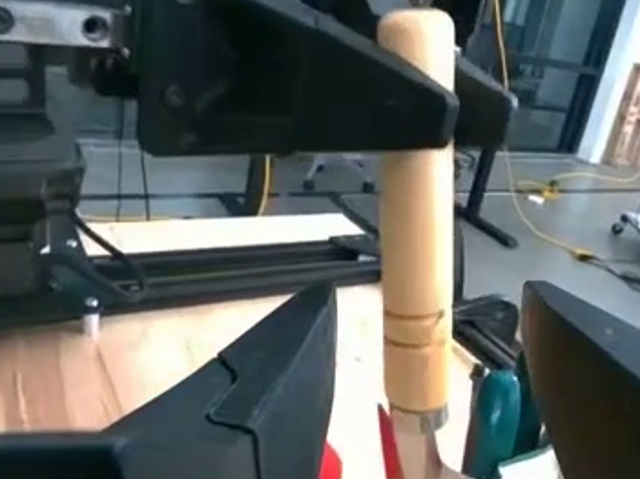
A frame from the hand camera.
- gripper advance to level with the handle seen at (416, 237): 3.0cm
